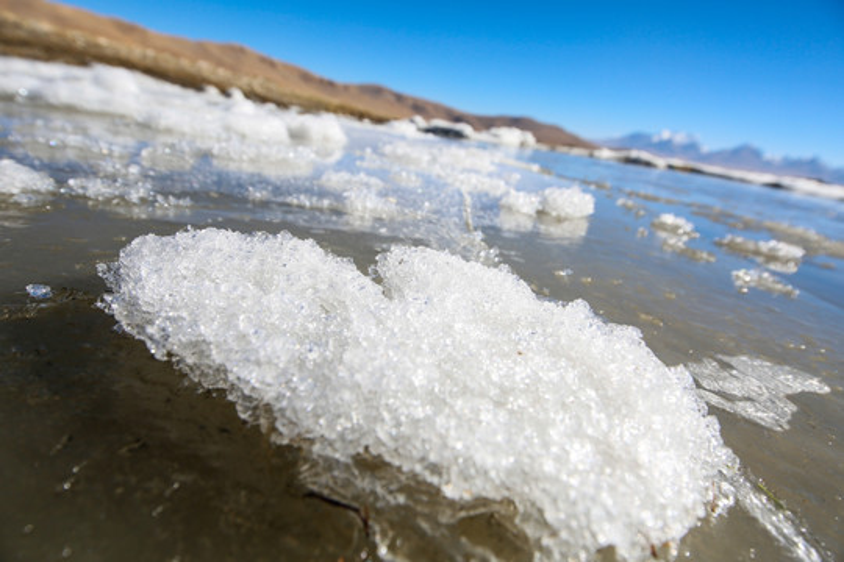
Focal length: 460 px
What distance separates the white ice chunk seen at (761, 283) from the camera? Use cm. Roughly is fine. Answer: Approximately 73 cm.
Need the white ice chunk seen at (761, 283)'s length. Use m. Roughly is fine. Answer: Approximately 0.11 m.
